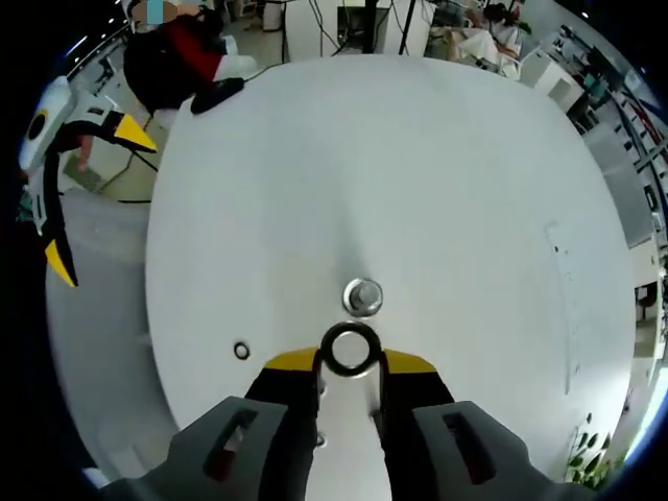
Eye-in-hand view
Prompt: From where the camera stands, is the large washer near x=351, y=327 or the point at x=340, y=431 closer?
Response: large washer near x=351, y=327

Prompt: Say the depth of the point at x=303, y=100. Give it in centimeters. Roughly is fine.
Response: 27

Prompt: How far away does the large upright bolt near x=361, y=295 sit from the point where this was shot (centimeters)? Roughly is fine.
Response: 19

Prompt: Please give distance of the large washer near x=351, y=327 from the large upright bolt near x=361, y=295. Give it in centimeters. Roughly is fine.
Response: 7

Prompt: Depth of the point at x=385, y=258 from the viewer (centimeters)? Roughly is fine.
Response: 22

